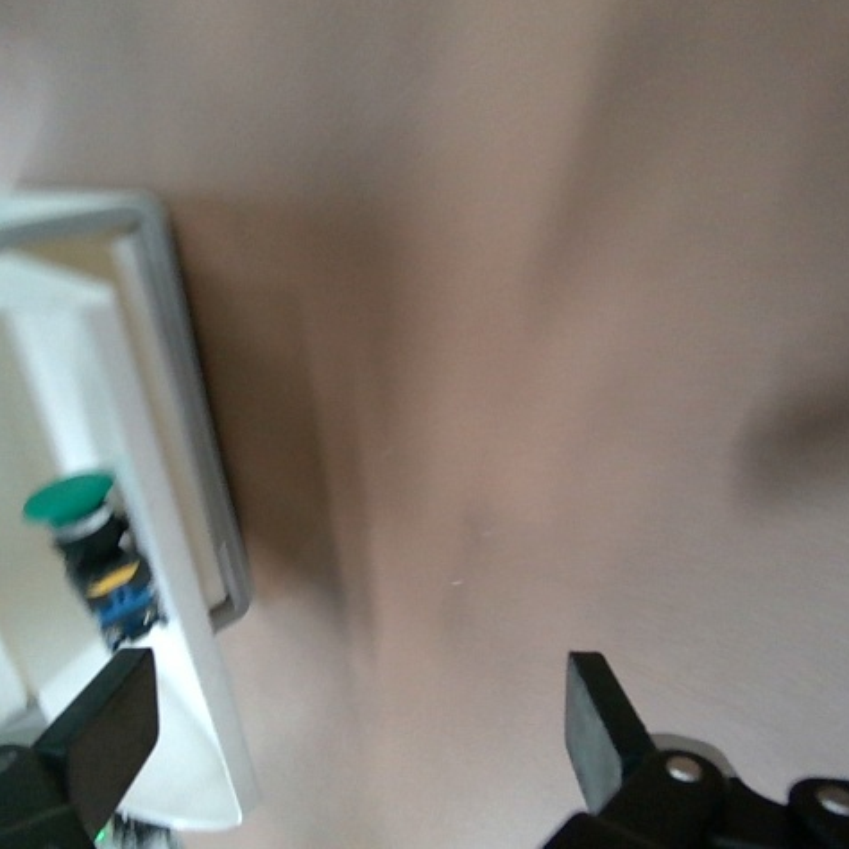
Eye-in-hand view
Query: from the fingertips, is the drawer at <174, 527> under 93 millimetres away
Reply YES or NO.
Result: NO
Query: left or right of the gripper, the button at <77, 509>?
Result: Hmm, left.
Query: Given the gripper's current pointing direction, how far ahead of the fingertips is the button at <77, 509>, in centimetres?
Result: 14.6 centimetres in the pointing direction.
